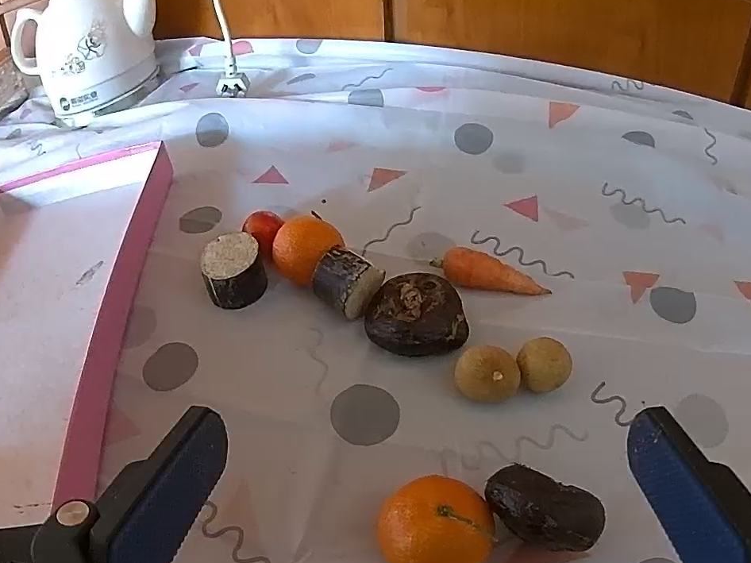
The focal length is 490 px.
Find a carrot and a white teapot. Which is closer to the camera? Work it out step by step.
Carrot: pixel (478, 271), depth ≈ 26.5 cm
White teapot: pixel (94, 45), depth ≈ 39.8 cm
Comparison: 26.5 < 39.8
Closer: carrot
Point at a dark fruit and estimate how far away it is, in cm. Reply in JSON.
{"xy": [548, 514], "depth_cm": 14.5}
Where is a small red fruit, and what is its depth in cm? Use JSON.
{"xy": [262, 224], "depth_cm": 26.9}
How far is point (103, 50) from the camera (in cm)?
40.7
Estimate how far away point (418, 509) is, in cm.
14.9
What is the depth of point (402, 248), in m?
0.30
